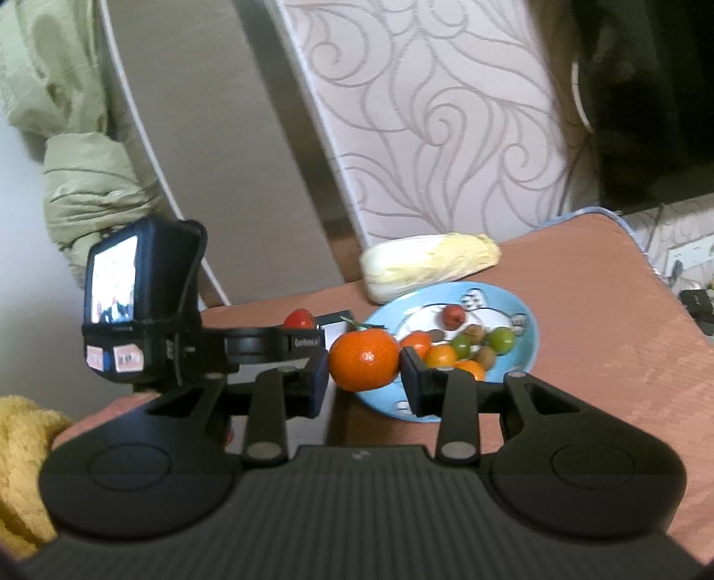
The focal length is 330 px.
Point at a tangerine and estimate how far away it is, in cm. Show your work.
Location: (365, 361)
Endpoints: (360, 330), (369, 390)
Apparent span = √((369 - 360)² + (390 - 330)²) = 61 px
Actual span ≈ 2.6 cm
Depth = focal length · actual span / apparent span = 330 · 2.6 / 61 = 14.1 cm
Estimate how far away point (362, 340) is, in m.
0.14
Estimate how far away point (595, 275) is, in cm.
35.4
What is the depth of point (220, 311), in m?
0.63
